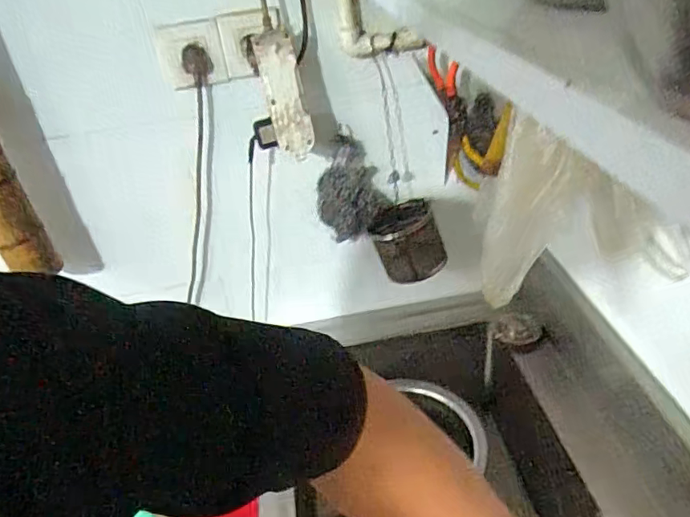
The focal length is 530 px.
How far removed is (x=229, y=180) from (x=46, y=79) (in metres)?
0.319

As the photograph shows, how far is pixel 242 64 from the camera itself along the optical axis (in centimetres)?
76.4

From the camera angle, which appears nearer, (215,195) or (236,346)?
(236,346)

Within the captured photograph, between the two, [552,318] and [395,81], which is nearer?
[395,81]

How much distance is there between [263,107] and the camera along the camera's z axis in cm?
76.1

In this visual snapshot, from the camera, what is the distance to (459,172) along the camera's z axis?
89.3 cm

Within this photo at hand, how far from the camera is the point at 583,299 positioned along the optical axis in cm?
92.9

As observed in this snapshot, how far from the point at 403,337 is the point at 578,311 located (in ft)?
1.040

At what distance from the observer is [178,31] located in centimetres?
70.7

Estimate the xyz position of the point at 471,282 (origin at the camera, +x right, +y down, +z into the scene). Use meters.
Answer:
(0.247, 0.046, 1.037)

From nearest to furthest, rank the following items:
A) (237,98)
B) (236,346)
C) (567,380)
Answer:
(236,346), (237,98), (567,380)

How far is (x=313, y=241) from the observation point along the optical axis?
0.935m

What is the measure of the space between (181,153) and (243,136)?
5.23 inches

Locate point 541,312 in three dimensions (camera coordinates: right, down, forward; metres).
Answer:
(0.358, 0.098, 0.964)

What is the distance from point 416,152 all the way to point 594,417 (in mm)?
554

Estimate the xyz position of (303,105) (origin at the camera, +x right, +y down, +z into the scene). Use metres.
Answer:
(-0.058, -0.213, 0.741)

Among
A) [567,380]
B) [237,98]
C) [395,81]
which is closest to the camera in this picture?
[237,98]

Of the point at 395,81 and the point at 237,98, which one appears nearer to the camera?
the point at 237,98

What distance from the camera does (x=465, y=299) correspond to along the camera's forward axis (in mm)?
1075

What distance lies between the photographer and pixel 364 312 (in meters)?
1.041

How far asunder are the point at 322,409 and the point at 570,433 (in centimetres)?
75.3

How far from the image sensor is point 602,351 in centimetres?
91.4

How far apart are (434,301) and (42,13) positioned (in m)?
0.827
